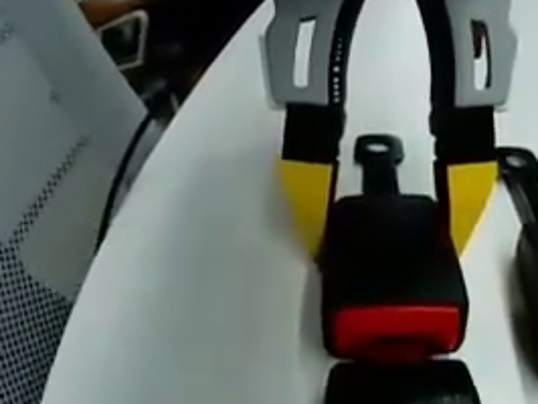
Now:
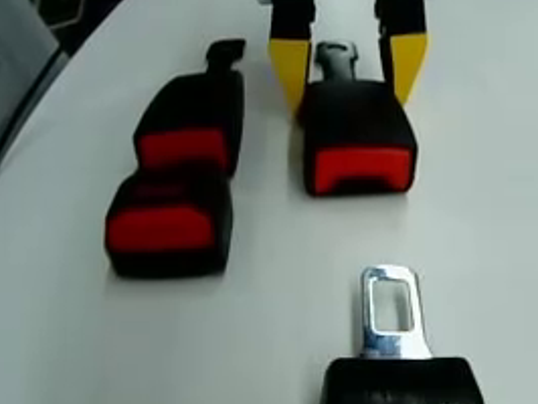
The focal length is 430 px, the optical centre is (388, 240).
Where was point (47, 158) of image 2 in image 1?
[157, 288]
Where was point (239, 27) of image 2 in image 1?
[382, 112]
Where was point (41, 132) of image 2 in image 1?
[140, 241]
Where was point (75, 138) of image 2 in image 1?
[195, 261]
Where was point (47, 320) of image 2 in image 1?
out of view
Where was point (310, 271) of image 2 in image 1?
out of view
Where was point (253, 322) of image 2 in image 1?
out of view
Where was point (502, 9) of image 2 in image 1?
out of view
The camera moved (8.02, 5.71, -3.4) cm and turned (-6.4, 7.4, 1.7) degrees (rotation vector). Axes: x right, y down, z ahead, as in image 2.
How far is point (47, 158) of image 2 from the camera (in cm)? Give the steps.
Same point in image 1: (157, 288)
Lens distortion: too large to triangulate
Estimated depth: about 20.0 cm
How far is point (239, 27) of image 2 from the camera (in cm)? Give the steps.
Same point in image 1: (382, 112)
Lens distortion: too large to triangulate
Estimated depth: about 31.4 cm
